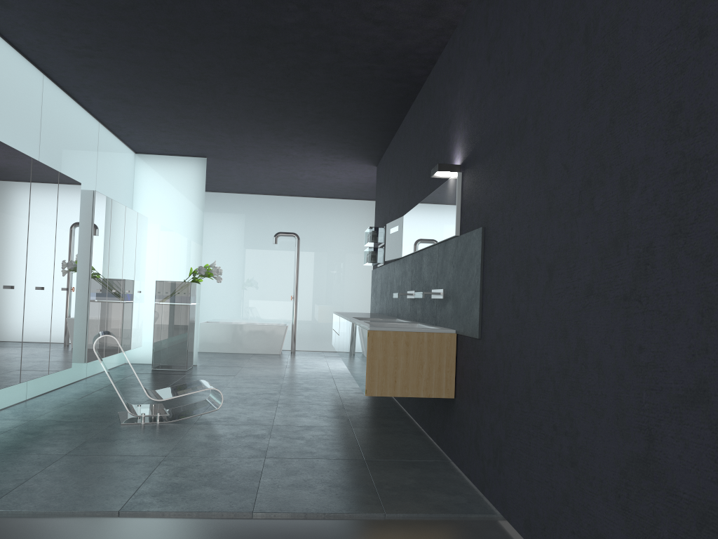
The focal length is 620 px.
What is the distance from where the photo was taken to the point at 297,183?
44.6 ft

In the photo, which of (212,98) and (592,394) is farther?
(212,98)

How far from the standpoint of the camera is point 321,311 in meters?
15.3

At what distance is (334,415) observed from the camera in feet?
22.7

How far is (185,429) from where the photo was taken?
5918 millimetres

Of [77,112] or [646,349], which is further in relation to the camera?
[77,112]

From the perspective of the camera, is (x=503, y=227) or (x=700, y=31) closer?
(x=700, y=31)

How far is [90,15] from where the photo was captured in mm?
5659

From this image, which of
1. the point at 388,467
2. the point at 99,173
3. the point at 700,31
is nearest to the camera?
the point at 700,31

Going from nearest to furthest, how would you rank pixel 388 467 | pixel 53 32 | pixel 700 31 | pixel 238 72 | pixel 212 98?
pixel 700 31, pixel 388 467, pixel 53 32, pixel 238 72, pixel 212 98

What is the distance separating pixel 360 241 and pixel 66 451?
431 inches

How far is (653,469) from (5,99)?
264 inches

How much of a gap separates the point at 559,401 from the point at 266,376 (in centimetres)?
752

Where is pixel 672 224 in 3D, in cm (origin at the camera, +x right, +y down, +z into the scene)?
(110, -20, 218)

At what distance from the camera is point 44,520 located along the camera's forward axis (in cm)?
353

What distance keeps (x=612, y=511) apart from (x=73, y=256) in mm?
6631

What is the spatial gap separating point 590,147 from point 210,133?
778 cm

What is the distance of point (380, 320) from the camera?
7.68m

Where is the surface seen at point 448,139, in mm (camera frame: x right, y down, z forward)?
(826, -1327, 5744)

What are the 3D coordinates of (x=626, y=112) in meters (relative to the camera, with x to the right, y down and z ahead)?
(1.09, -0.69, 2.53)

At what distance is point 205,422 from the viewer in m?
6.32

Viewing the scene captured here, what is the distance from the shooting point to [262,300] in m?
15.1

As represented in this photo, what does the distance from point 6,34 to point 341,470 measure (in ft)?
17.5
